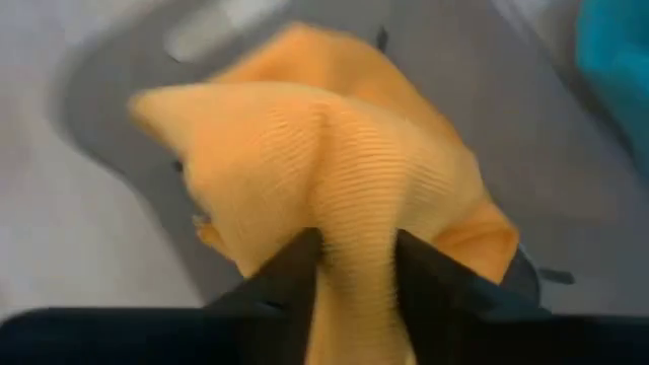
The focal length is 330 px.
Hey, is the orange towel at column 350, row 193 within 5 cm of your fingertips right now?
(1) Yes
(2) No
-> (1)
